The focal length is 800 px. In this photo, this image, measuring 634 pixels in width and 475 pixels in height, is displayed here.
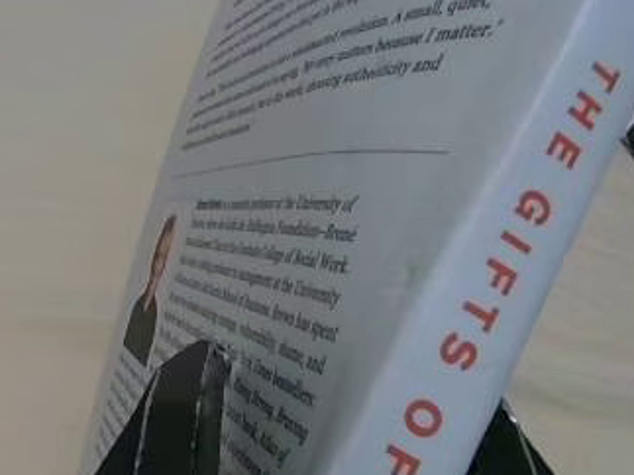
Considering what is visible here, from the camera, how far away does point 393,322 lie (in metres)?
0.073

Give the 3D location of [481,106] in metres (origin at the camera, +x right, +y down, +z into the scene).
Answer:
(0.016, -0.013, 0.082)

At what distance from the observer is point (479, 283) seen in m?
0.071

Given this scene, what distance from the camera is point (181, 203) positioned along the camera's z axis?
0.195 meters

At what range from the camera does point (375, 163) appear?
0.330 ft

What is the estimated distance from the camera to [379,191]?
0.313 feet

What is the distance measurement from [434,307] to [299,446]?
0.022 metres

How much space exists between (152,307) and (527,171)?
13.2 centimetres

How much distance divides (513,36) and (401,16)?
0.107ft

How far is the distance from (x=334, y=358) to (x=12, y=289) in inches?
10.44

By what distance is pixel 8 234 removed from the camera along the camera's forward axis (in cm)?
34.3

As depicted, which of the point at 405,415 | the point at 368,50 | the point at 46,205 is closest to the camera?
the point at 405,415

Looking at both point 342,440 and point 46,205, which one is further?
point 46,205

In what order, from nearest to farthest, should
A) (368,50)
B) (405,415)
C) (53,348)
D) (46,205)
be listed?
(405,415), (368,50), (53,348), (46,205)

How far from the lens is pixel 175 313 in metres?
0.164

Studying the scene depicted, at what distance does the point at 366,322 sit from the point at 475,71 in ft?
0.096

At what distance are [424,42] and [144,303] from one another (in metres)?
0.119

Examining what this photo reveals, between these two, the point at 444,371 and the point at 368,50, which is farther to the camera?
the point at 368,50

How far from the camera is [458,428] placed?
0.227 ft

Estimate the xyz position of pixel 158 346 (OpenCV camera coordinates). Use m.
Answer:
(-0.035, 0.024, 0.171)

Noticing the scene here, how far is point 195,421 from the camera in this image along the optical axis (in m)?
0.087

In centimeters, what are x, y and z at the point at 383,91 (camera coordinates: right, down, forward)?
(0.9, -1.9, 10.8)
